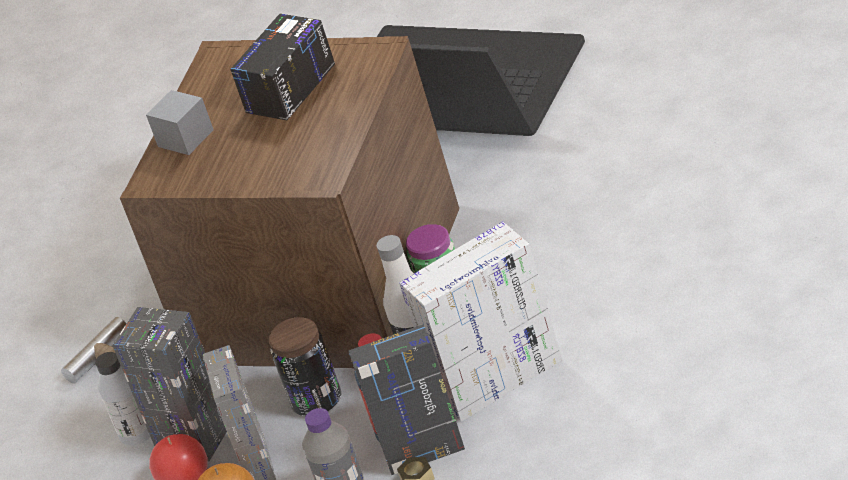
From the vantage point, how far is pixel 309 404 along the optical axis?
3.658 meters

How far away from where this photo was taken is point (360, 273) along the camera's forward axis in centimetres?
360.9

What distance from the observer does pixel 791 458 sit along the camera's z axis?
3418mm

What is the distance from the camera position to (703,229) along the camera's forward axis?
3.777m

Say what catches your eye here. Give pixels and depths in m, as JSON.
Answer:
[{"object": "box", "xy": [169, 376], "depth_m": 3.570}]

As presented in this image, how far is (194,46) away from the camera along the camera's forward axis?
14.413 feet

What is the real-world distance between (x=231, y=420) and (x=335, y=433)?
0.446ft

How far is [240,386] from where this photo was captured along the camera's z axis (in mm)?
3504

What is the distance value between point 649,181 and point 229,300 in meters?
0.605

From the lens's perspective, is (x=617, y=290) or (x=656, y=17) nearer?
(x=617, y=290)

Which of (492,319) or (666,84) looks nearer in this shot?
(492,319)

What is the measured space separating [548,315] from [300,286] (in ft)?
1.057

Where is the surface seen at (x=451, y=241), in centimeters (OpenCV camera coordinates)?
(3.6, 0.2, 373.8)

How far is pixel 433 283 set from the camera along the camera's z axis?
3508 millimetres

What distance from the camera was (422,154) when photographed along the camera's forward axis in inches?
149.59

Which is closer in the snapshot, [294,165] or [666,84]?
[294,165]

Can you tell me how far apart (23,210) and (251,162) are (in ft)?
2.163

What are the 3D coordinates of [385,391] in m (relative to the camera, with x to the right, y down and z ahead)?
(-0.047, 0.184, 3.478)
